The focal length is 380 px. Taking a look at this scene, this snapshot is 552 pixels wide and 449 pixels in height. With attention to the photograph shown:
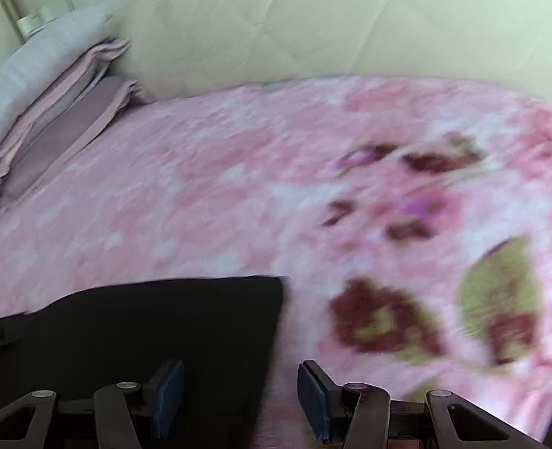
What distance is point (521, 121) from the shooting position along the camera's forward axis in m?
0.29

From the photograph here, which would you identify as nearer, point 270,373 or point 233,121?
point 270,373

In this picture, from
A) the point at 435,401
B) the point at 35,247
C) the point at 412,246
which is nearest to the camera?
the point at 435,401

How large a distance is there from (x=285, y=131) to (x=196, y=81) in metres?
0.40

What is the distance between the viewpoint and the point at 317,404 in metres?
0.10

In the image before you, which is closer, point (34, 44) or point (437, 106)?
point (437, 106)

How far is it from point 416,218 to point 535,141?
0.15m

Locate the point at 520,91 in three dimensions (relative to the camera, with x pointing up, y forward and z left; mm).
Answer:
(155, 345, -270)

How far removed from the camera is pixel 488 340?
0.15 m

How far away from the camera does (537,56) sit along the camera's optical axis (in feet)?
1.02

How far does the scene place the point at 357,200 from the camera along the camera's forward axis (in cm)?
26.1

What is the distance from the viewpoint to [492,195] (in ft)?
0.72

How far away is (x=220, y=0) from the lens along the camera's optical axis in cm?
59.3

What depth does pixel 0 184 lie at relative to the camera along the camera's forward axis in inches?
27.04

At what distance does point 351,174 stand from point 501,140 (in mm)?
132

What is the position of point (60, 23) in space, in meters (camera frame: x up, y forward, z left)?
(0.489, 0.704, 0.477)

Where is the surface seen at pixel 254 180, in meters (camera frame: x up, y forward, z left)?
(0.039, 0.344, 0.019)

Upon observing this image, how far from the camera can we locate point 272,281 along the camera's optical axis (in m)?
0.22

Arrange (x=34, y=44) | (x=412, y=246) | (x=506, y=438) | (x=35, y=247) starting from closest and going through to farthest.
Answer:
1. (x=506, y=438)
2. (x=412, y=246)
3. (x=35, y=247)
4. (x=34, y=44)

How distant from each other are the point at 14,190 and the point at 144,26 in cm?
47.0

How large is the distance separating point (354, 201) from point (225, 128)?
302 millimetres

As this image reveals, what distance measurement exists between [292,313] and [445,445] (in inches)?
5.26

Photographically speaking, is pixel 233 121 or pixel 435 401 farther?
pixel 233 121
